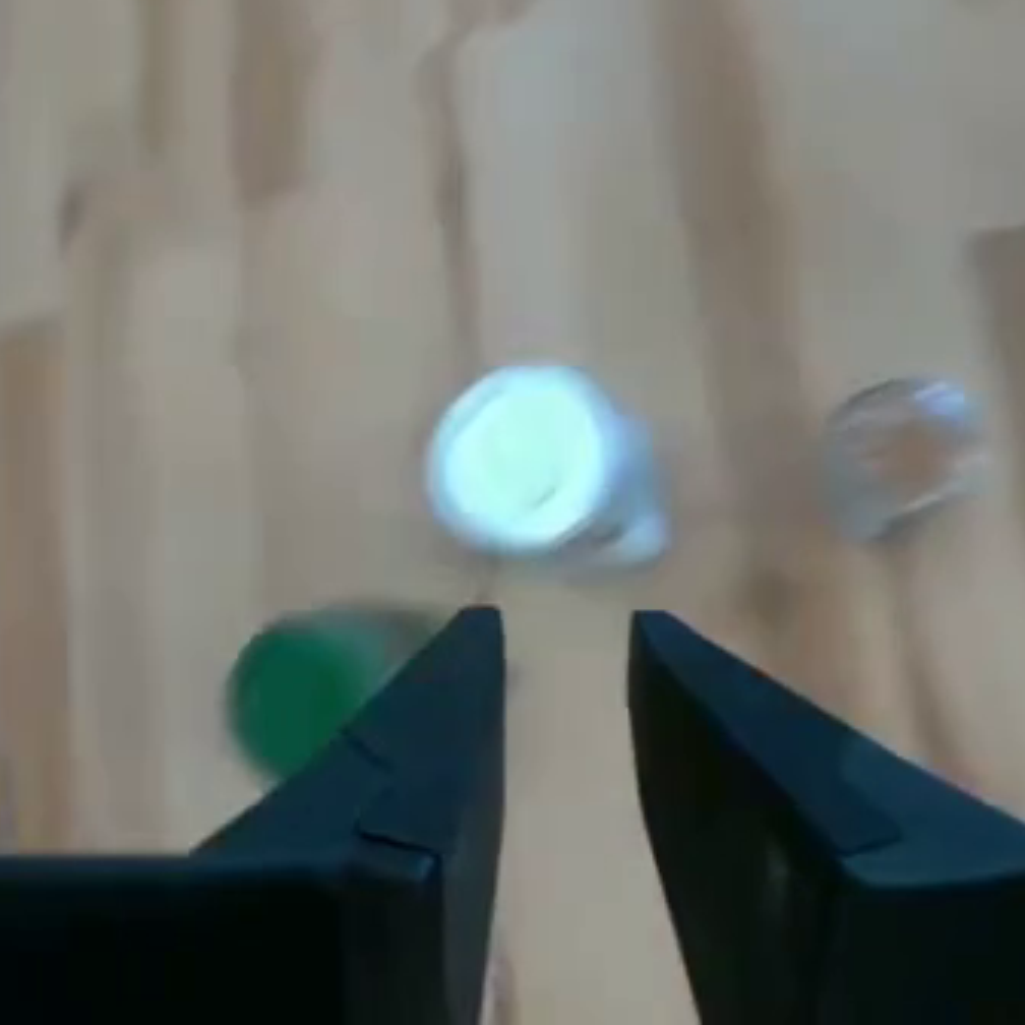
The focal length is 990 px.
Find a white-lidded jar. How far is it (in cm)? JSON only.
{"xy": [541, 480], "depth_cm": 24.4}
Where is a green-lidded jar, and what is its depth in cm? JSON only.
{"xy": [318, 660], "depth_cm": 24.9}
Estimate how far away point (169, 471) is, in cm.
39.9
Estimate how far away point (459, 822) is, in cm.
6.4
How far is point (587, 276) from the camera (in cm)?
35.9
